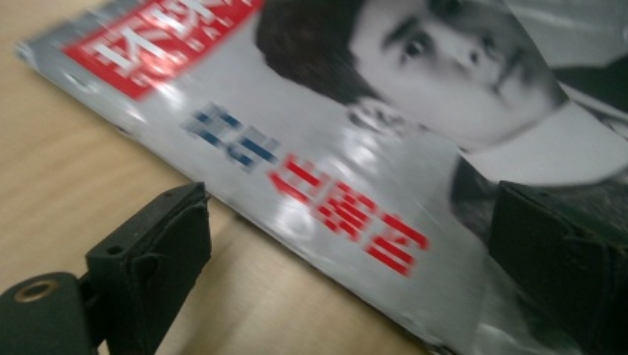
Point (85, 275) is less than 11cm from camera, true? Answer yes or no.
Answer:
Yes.
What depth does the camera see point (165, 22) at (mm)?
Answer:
It's 146mm away.
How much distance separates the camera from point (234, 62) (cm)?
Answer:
Its depth is about 13.6cm.
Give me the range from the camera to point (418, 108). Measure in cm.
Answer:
Its depth is about 13.0cm.
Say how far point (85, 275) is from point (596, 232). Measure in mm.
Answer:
~97mm
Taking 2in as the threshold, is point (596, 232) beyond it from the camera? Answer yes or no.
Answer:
Yes.
